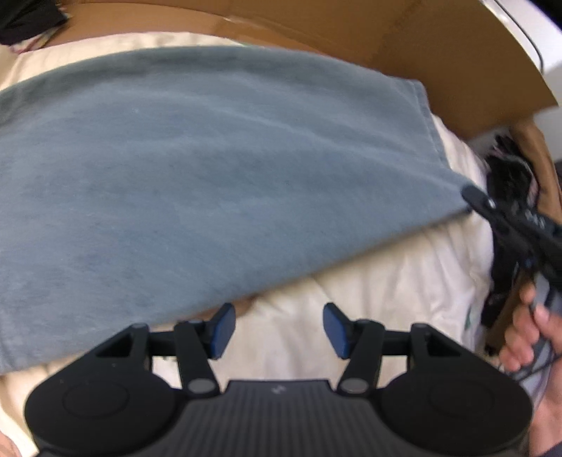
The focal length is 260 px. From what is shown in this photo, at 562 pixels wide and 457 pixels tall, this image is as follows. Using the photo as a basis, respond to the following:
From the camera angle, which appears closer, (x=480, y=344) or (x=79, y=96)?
(x=79, y=96)

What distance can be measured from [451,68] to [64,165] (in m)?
0.451

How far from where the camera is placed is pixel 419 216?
0.222 metres

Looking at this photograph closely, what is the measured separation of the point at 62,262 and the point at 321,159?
0.214m

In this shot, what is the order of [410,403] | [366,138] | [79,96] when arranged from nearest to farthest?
[410,403] < [79,96] < [366,138]

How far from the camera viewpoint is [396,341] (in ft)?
0.292

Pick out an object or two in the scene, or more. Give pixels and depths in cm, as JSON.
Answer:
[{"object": "white sheet", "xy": [369, 306], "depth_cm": 19.9}]

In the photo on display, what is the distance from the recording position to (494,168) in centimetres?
30.3

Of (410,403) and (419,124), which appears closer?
(410,403)

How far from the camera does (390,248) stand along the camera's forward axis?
0.218 m

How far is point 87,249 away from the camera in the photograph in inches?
5.43

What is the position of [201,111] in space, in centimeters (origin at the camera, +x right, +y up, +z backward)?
(-6.1, 10.4, -17.9)

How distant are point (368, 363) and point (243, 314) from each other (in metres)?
0.110

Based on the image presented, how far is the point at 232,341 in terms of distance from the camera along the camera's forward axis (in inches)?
6.33

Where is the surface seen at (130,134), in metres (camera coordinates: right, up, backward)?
(-0.111, 0.081, -0.158)

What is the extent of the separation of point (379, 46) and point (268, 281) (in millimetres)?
348

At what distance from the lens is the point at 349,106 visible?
0.756ft

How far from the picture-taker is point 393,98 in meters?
0.251
